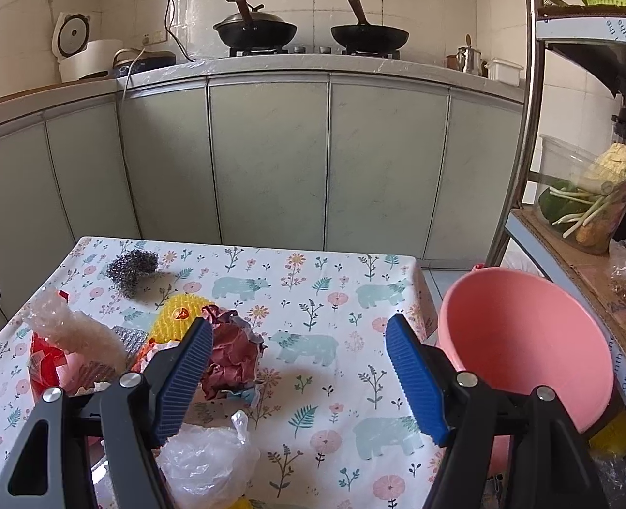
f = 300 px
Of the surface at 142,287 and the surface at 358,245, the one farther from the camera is the surface at 358,245.
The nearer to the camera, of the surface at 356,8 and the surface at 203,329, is the surface at 203,329.
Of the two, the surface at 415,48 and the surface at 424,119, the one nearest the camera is the surface at 424,119.
